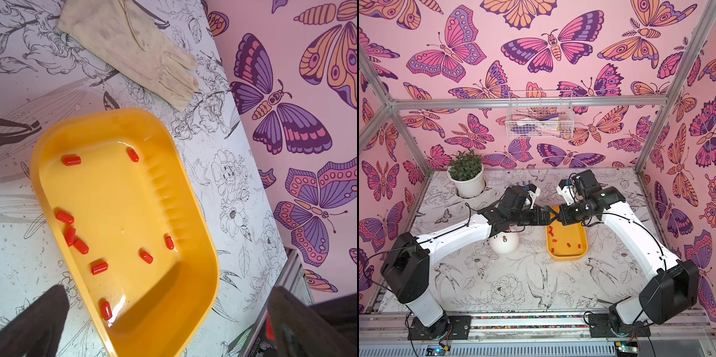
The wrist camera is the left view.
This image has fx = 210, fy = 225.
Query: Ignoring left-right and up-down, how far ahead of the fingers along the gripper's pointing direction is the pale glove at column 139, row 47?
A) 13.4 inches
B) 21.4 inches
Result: A
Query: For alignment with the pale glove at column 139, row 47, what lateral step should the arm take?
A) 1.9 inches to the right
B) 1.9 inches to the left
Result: B
